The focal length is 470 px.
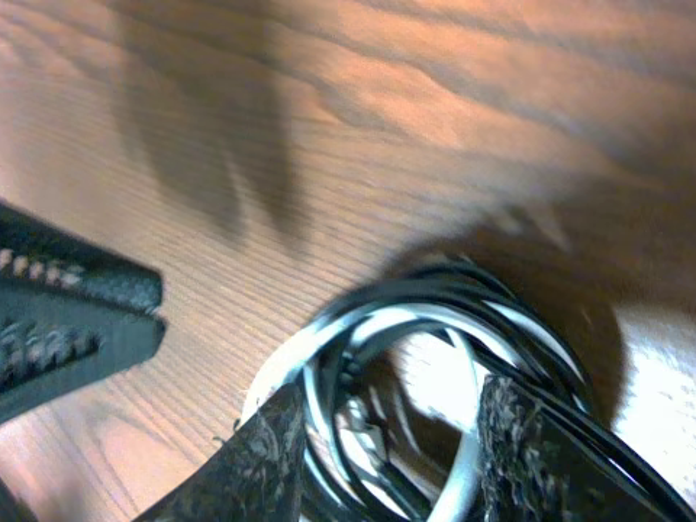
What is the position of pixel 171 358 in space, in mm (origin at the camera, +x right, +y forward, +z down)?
(-88, 242, 49)

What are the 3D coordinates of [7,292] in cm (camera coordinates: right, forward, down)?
(-8.3, 12.0, 0.8)

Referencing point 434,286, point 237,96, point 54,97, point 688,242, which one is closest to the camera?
point 688,242

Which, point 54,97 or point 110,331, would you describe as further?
point 54,97

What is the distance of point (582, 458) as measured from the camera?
0.06 m

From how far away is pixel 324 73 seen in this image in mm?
155

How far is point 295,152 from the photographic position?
168 millimetres

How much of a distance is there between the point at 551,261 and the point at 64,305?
128 mm

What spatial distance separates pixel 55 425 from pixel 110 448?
3.24 inches

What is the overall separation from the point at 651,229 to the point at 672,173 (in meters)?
0.01

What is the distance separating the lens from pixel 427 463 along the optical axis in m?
0.15

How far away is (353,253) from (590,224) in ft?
0.25

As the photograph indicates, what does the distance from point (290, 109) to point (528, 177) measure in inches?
3.46

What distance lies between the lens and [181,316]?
0.23m

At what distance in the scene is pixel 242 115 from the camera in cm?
18.2

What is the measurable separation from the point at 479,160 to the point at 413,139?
0.071 feet

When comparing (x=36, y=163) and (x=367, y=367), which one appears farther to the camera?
(x=36, y=163)

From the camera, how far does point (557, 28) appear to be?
0.358 ft

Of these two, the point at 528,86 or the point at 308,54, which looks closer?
the point at 528,86

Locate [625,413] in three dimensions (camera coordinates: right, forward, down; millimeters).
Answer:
(70, 113, 38)

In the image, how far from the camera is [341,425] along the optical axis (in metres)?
0.16

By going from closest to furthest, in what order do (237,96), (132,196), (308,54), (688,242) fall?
(688,242) < (308,54) < (237,96) < (132,196)

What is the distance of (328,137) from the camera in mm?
158
